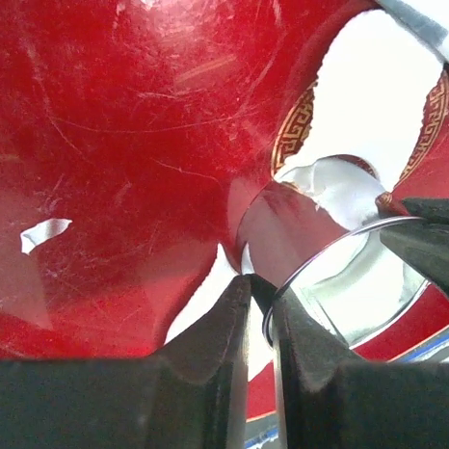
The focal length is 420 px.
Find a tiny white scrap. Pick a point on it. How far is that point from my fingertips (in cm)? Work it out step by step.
Where the fingertips would meet: at (259, 285), depth: about 14.9 cm
Tiny white scrap: at (50, 226), depth: about 11.4 cm
Forward = object depth - fingertip depth = 11.4 - 14.9 = -3.5 cm
Right of the fingertips: about -5.7 cm
Down from the fingertips: about -2.0 cm
Total distance = sqrt(forward^2 + right^2 + down^2) = sqrt((-3.5)^2 + (-5.7)^2 + (-2.0)^2) = 7.0 cm
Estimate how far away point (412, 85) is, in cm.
13.2
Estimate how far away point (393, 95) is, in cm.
13.1
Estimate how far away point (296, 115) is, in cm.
12.3
